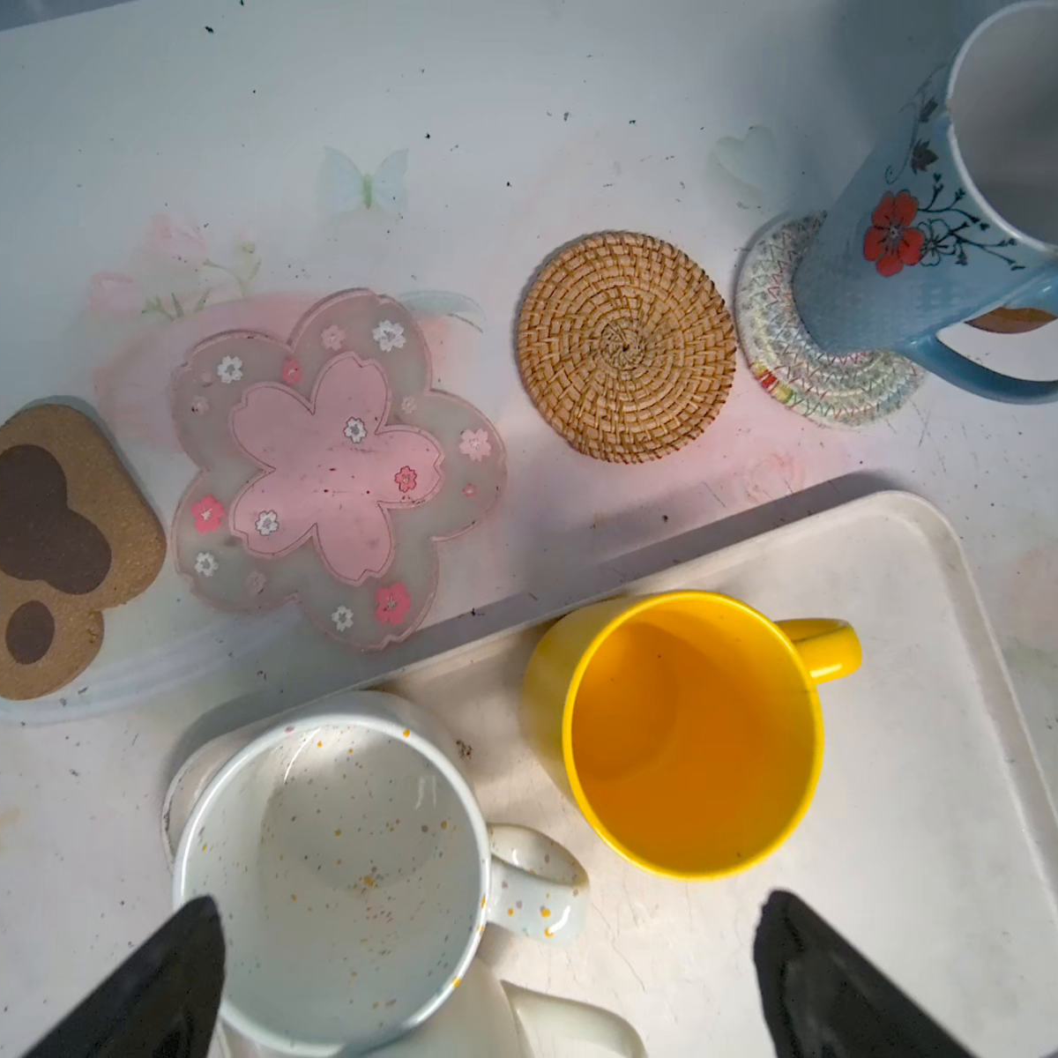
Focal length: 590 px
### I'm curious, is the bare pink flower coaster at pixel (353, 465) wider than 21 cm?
no

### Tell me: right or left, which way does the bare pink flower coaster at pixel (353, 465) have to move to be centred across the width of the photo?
right

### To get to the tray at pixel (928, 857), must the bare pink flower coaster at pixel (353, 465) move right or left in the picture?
right

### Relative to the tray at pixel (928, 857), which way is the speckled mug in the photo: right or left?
left

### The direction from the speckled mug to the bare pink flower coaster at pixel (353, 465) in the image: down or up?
up

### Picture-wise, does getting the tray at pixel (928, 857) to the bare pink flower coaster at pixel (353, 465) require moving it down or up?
up

